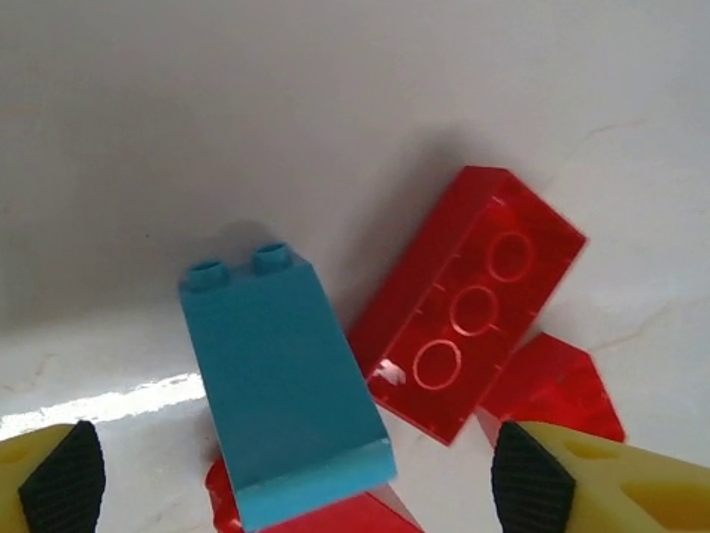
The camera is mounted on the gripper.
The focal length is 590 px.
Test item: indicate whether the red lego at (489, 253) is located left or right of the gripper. Confirmed: right.
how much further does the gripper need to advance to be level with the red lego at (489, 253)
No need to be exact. 0.06 metres or so.
